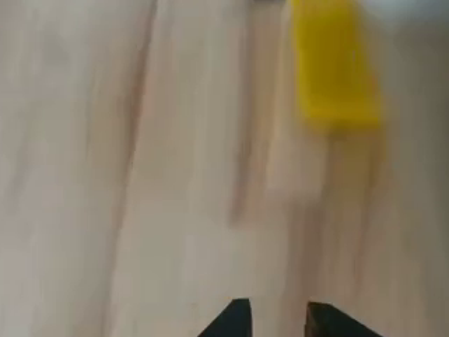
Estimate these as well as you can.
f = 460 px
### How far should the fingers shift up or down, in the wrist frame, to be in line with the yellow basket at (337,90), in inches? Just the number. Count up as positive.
1.6

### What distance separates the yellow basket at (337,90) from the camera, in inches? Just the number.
12.0

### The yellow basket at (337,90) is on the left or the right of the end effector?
right

